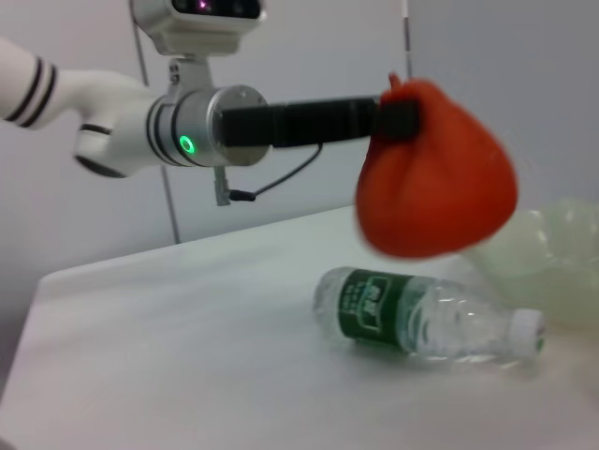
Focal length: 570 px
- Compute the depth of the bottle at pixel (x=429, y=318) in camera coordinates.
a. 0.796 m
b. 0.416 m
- b
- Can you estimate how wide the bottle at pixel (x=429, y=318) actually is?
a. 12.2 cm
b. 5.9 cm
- b
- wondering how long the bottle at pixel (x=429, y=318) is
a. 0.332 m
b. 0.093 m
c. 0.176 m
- c
